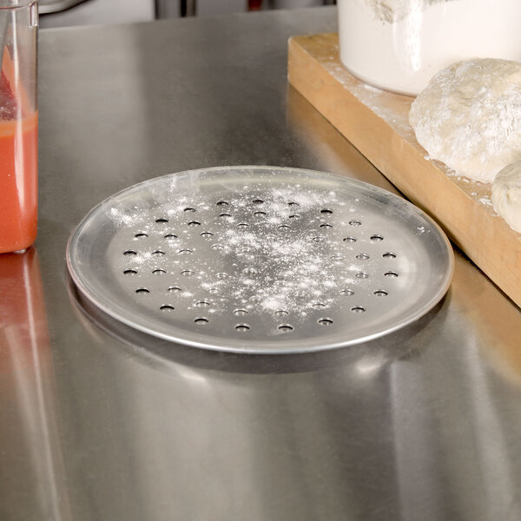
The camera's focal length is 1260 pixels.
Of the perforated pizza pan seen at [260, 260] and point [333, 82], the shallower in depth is the perforated pizza pan seen at [260, 260].
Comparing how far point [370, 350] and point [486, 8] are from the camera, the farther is point [486, 8].
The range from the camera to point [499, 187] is 0.973 m.
